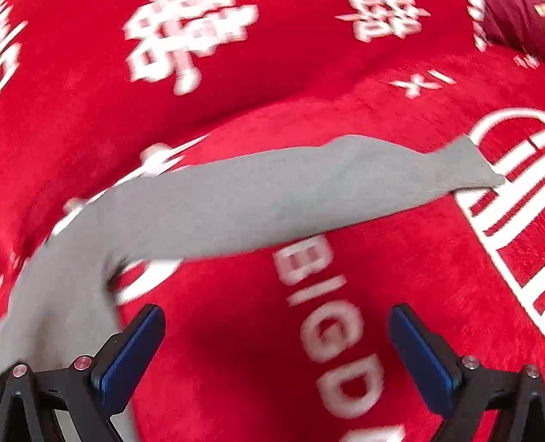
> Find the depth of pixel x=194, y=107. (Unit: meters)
Roughly 0.347 m.
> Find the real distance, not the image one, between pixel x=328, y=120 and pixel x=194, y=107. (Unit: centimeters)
Roughly 19.1 cm.
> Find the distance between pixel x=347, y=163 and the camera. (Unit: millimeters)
Roughly 236 mm.
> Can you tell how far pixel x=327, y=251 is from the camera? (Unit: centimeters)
Roughly 18.9 cm.
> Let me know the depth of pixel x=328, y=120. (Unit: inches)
Roughly 12.1 in.
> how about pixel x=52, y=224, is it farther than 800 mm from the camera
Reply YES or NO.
NO.
